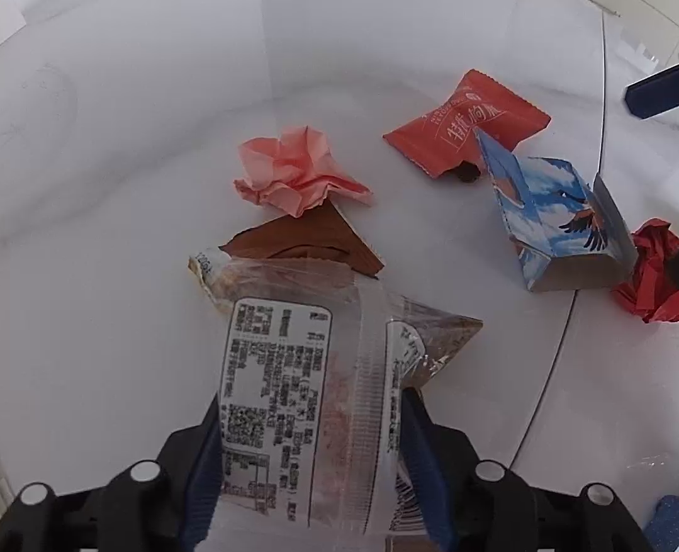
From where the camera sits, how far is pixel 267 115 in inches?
7.83

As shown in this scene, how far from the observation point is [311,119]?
0.20 meters

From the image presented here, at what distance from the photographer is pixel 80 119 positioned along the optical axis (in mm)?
204

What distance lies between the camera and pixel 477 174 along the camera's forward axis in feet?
0.57

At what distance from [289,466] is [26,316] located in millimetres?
151

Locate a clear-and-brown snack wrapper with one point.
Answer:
(310, 374)

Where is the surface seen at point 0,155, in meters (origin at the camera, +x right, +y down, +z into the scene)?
(-0.248, -0.098, 0.195)

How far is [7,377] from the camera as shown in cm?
12.7

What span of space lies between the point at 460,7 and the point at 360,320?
1.124 ft

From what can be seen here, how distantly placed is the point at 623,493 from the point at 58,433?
24.4 cm

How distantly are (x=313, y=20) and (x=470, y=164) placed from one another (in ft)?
0.62

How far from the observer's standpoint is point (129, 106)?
207 mm

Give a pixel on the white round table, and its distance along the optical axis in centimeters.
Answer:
(102, 248), 15.8 centimeters

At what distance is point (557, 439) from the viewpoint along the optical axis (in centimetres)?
12.7

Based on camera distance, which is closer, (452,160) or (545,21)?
(452,160)

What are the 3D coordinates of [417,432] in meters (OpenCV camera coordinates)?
(0.020, 0.038, 0.090)

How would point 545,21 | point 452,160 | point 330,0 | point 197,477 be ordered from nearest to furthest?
point 197,477
point 452,160
point 330,0
point 545,21

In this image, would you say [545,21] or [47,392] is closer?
[47,392]

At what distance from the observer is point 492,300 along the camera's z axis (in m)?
0.15
